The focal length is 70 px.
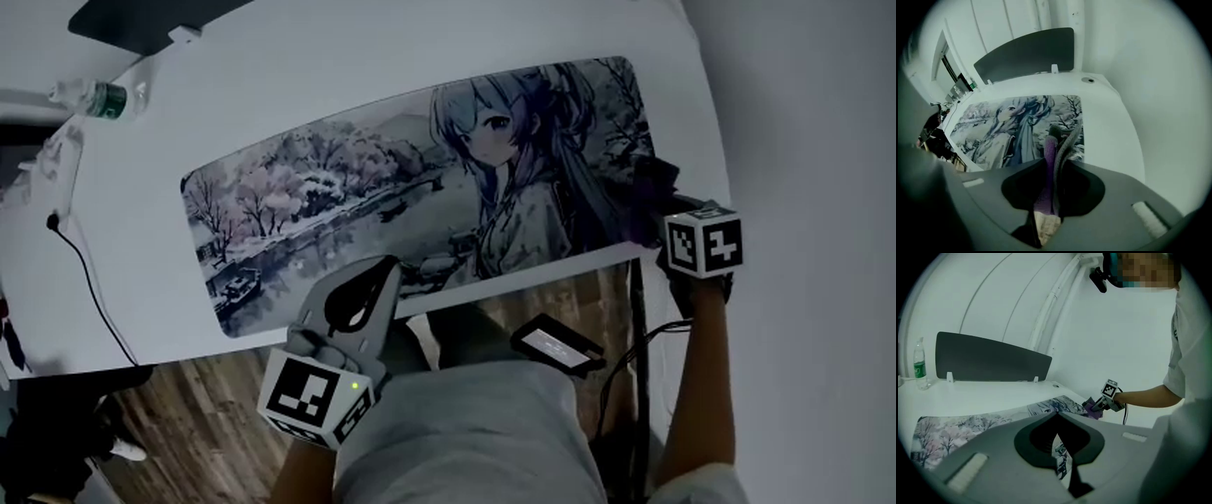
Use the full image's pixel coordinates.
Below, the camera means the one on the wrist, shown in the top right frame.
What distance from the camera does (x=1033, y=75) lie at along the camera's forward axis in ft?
1.45

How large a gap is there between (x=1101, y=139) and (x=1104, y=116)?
0.08 m

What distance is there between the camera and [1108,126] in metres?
0.18

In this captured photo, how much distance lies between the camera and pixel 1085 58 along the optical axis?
367mm

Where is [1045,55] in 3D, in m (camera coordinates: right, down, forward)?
(-0.059, -0.378, 0.329)

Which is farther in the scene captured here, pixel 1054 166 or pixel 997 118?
pixel 997 118

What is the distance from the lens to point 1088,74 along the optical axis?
0.37 metres

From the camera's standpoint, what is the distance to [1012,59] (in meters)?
0.35

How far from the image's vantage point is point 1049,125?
0.654ft

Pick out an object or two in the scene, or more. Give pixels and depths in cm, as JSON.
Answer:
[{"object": "purple cloth", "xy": [1050, 149], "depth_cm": 10.0}]

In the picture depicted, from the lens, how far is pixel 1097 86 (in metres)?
0.29

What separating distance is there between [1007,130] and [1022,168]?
18.2cm

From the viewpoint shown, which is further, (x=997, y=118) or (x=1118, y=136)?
(x=997, y=118)

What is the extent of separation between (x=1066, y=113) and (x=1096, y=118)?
89mm

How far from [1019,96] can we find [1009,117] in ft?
0.39

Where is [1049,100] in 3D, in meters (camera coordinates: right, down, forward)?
(-0.021, -0.080, 0.260)

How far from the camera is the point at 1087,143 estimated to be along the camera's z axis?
162 millimetres

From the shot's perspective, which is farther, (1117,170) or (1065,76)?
(1065,76)
